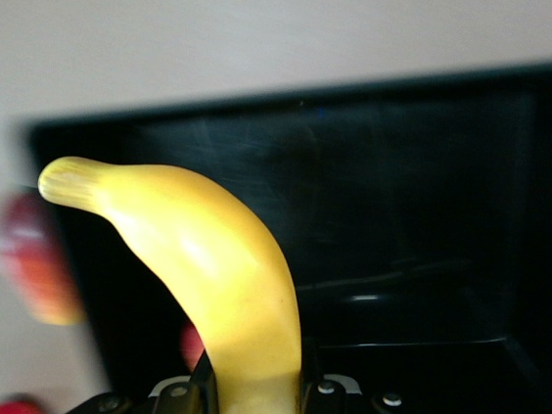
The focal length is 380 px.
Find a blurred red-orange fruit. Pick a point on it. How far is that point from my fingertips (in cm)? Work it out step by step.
Where the fingertips would meet: pixel (263, 360), depth: about 16.4 cm
Blurred red-orange fruit: pixel (29, 261), depth: about 28.3 cm
Ahead = object depth - fingertip depth = 28.3 - 16.4 = 11.9 cm
Right of the fingertips: about -18.3 cm
Down from the fingertips: about -2.8 cm
Distance = sqrt(ahead^2 + right^2 + down^2) = sqrt(11.9^2 + (-18.3)^2 + (-2.8)^2) = 22.0 cm
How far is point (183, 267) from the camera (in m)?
0.11
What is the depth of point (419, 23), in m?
0.25
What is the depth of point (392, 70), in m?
0.27
